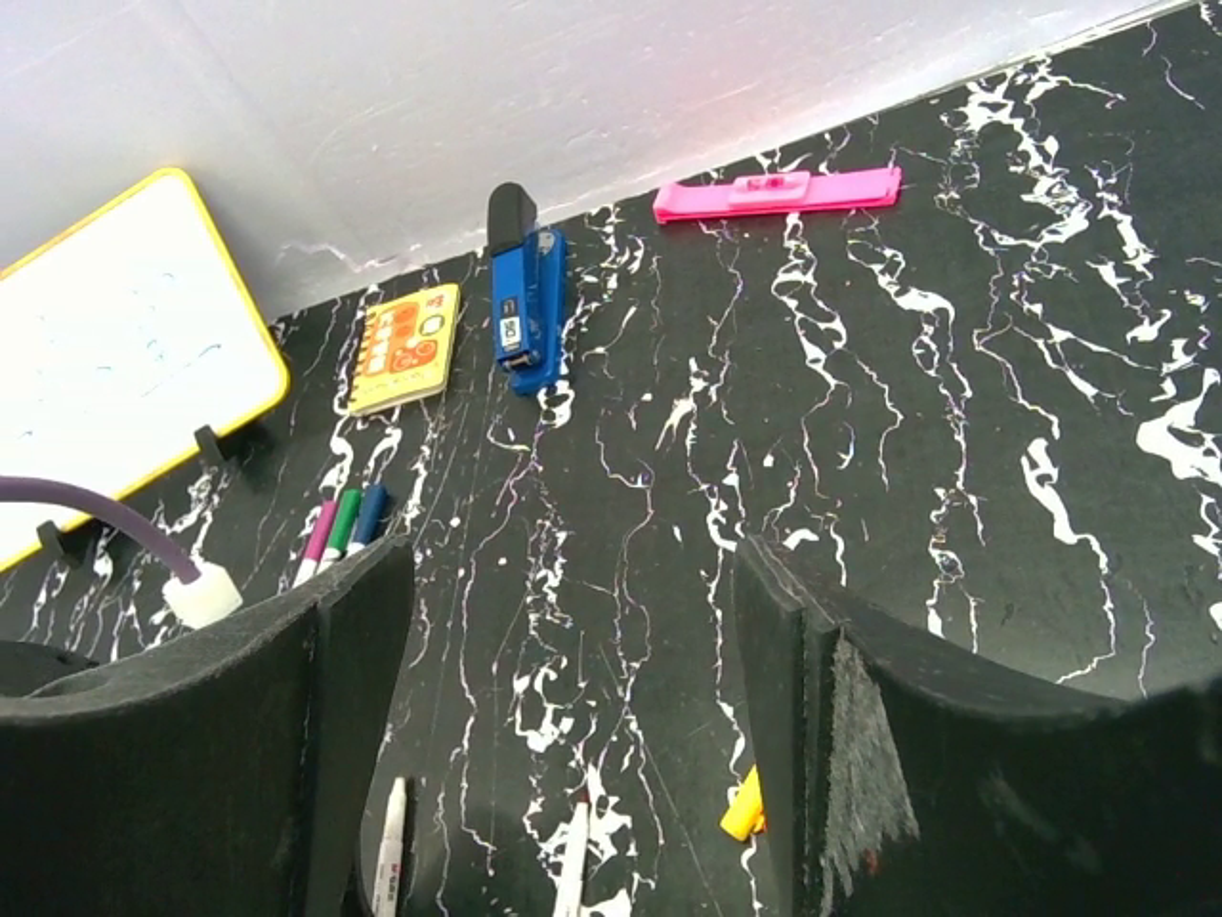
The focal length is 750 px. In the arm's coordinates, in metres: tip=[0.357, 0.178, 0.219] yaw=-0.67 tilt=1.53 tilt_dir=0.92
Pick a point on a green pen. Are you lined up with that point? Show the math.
Green pen: at (350, 501)
Where the gripper would land if lowered straight down: (800, 783)
Error right in the image ≈ -0.253 m
Error up in the image ≈ 0.199 m
Image right, in the arm's axes = (cos(yaw), sin(yaw)) = (cos(-0.67), sin(-0.67)) = (0.784, -0.621)
Image up, in the arm's axes = (-sin(yaw), cos(yaw)) = (0.621, 0.784)
Move = error right · image right + error up · image up = -0.253 · (0.784, -0.621) + 0.199 · (0.621, 0.784) = (-0.075, 0.313) m
Target = tip + move = (0.357, 0.178) + (-0.075, 0.313) = (0.282, 0.491) m
Length of the move = √((-0.075)² + 0.313²) = 0.322 m
Lined up (within 0.02 m)? 0.322 ≥ 0.02, so no
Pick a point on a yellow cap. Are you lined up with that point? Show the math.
Yellow cap: at (745, 816)
Where the gripper would land if lowered straight down: (800, 783)
Error right in the image ≈ -0.021 m
Error up in the image ≈ -0.012 m
Image right, in the arm's axes = (cos(yaw), sin(yaw)) = (cos(-0.67), sin(-0.67)) = (0.784, -0.621)
Image up, in the arm's axes = (-sin(yaw), cos(yaw)) = (0.621, 0.784)
Move = error right · image right + error up · image up = -0.021 · (0.784, -0.621) + (-0.012) · (0.621, 0.784) = (-0.024, 0.004) m
Target = tip + move = (0.357, 0.178) + (-0.024, 0.004) = (0.333, 0.182) m
Length of the move = √((-0.024)² + 0.004²) = 0.024 m
Lined up (within 0.02 m)? 0.024 ≥ 0.02, so no
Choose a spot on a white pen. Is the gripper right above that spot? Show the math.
White pen: at (579, 830)
Where the gripper would land if lowered straight down: (800, 783)
Error right in the image ≈ -0.094 m
Error up in the image ≈ -0.008 m
Image right, in the arm's axes = (cos(yaw), sin(yaw)) = (cos(-0.67), sin(-0.67)) = (0.784, -0.621)
Image up, in the arm's axes = (-sin(yaw), cos(yaw)) = (0.621, 0.784)
Move = error right · image right + error up · image up = -0.094 · (0.784, -0.621) + (-0.008) · (0.621, 0.784) = (-0.079, 0.052) m
Target = tip + move = (0.357, 0.178) + (-0.079, 0.052) = (0.278, 0.230) m
Length of the move = √((-0.079)² + 0.052²) = 0.095 m
Lined up (within 0.02 m)? 0.095 ≥ 0.02, so no
